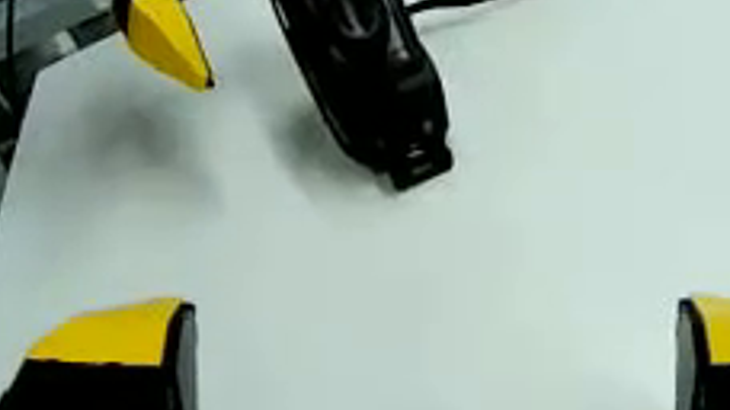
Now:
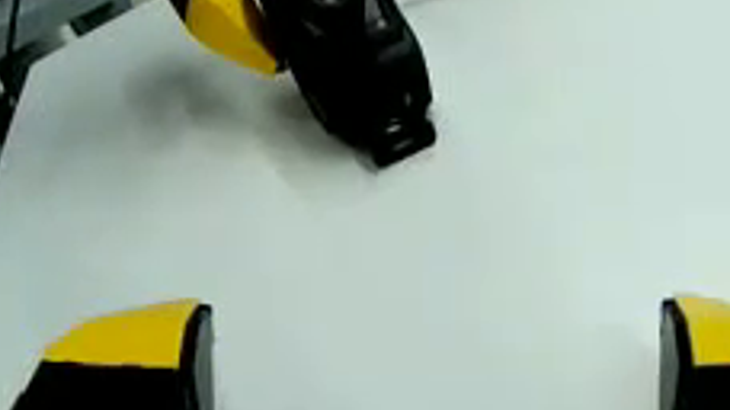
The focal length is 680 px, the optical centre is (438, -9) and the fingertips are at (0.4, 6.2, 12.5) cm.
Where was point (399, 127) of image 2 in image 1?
[419, 152]
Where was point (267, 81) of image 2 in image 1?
[282, 101]
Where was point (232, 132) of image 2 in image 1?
[251, 151]
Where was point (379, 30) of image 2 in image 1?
[401, 60]
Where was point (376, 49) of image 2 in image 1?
[397, 78]
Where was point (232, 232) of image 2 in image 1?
[250, 247]
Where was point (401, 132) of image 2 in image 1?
[421, 157]
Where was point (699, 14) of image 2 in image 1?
[703, 51]
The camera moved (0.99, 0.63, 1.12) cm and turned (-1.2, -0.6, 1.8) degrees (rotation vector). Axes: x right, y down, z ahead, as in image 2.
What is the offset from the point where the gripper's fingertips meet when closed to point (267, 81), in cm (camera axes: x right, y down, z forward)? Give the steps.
Same point in image 1: (282, 101)
Lens distortion: small
Corrected for the turn = (282, 101) rotated by (1.2, 0.6, -1.8) degrees = (293, 91)
Parallax in x = 293 - 267 = 26 px
Pixels from centre = 293 - 438 = -145 px
Depth = (focal length × move right - pixels from centre × move ahead) / parallax = (680 × 0.99 - (-145) × 1.12) / 26 = (673.2 - (-162.4)) / 26 = 835.6 / 26 = 32.1 cm
Right of the camera ≈ -8.3 cm
Down from the camera ≈ 4.4 cm
Offset = (right, down, depth) - fingertips = (-8.3, 4.4, 32.1) - (0.4, 6.2, 12.5) = (-8.7, -1.8, 19.6) cm
Would the fingertips close on that exact spot? no
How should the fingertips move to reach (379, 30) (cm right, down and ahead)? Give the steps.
Same point in image 1: (401, 60)
Lens distortion: small
Corrected for the turn = (401, 60) rotated by (1.2, 0.6, -1.8) degrees = (410, 47)
Parallax in x = 410 - 379 = 31 px
Pixels from centre = 410 - 438 = -28 px
Depth = (focal length × move right - pixels from centre × move ahead) / parallax = (680 × 0.99 - (-28) × 1.12) / 31 = (673.2 - (-31.36)) / 31 = 704.56 / 31 = 22.7 cm
Right of the camera = (x - centre x) × depth / focal length = (379 - 438) × 22.7 / 680 = -2.0 cm
Down from the camera = (y - centre y) × depth / focal length = (30 - (-9)) × 22.7 / 680 = 1.3 cm
Offset = (right, down, depth) - fingertips = (-2.0, 1.3, 22.7) - (0.4, 6.2, 12.5) = (-2.4, -4.9, 10.2) cm
Would the fingertips close on that exact spot? no
